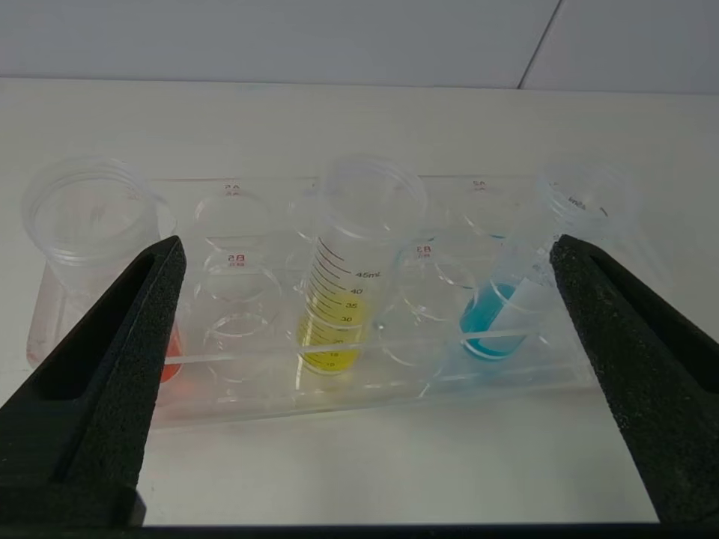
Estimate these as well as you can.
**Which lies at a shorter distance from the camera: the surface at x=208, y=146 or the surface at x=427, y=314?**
the surface at x=427, y=314

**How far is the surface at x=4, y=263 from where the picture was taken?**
23.7 cm

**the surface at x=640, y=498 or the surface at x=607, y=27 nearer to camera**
the surface at x=640, y=498

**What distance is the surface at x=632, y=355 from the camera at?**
9.0 cm

